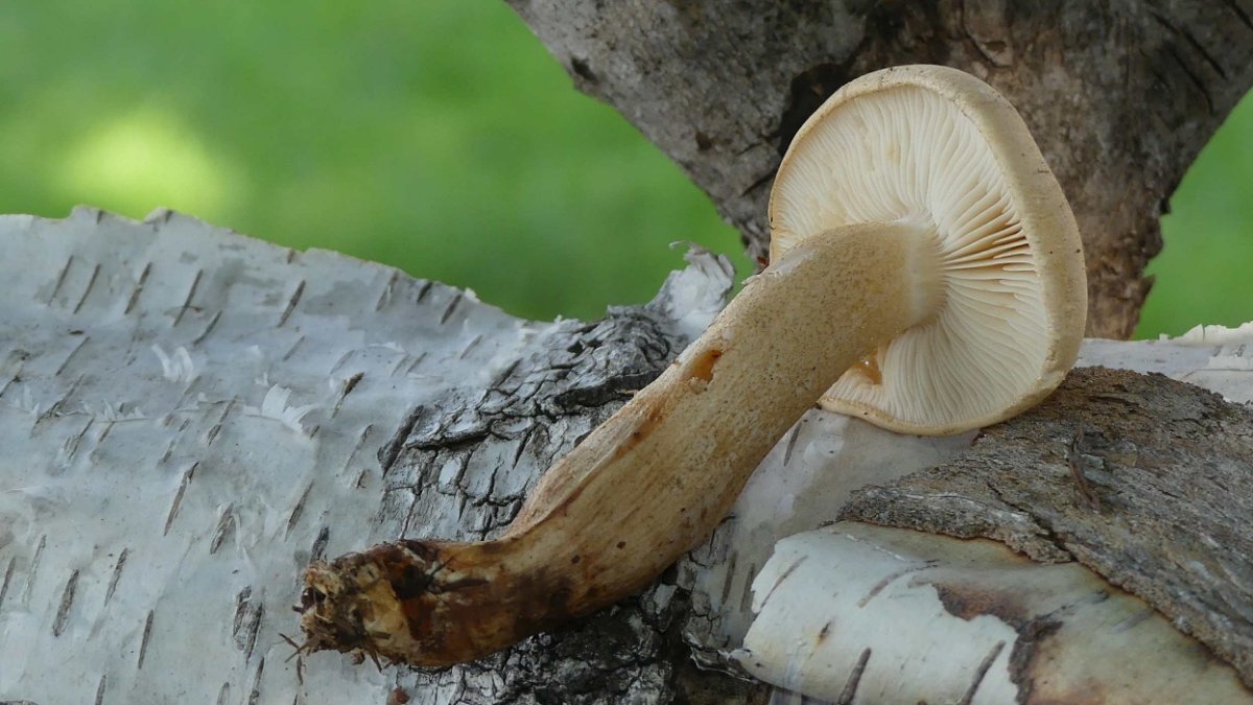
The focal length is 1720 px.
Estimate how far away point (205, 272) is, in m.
0.263
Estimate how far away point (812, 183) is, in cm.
24.5
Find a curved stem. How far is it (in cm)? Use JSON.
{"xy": [638, 462], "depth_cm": 20.7}
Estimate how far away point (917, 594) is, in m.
0.189
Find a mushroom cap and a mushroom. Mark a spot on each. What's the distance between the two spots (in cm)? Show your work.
Mushroom cap: pixel (972, 231), depth ≈ 22.4 cm
Mushroom: pixel (835, 305), depth ≈ 22.4 cm
Offset in the image plane ≈ 2.0 cm
Depth offset = 22.4 - 22.4 = 0.0 cm
Total distance = √(offset in the image plane² + depth offset²) = √(2.0² + 0.0²) = 2.0 cm
